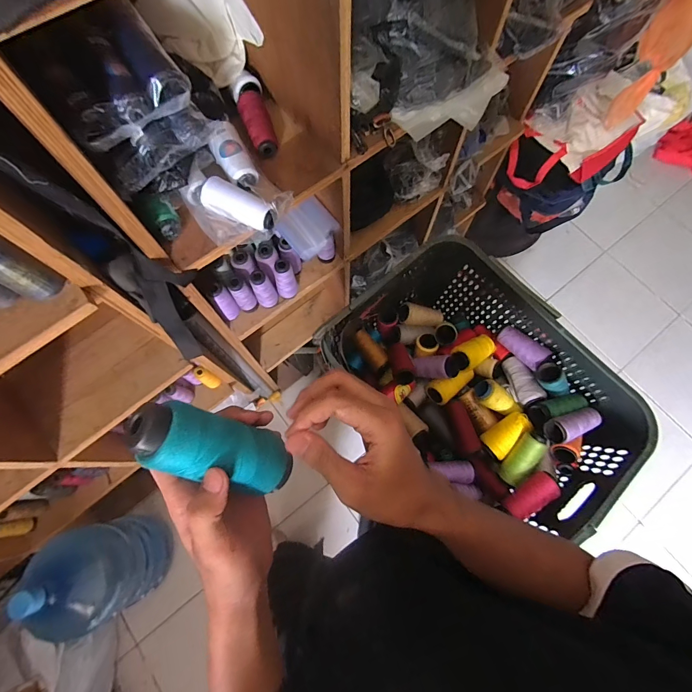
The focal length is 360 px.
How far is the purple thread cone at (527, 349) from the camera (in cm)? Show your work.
Edges: (503, 328), (543, 363)
True span ≈ 11.5 cm
Span in pixels = √((543 − 503)² + (363 − 328)²) = 53 px
Depth = focal length × true span ÷ span in pixels = 360 × 11.5 ÷ 53 = 78.1 cm
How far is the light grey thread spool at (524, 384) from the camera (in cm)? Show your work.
Edges: (505, 359), (534, 401)
True span ≈ 10.9 cm
Span in pixels = √((534 − 505)² + (401 − 359)²) = 51 px
Depth = focal length × true span ÷ span in pixels = 360 × 10.9 ÷ 51 = 76.9 cm
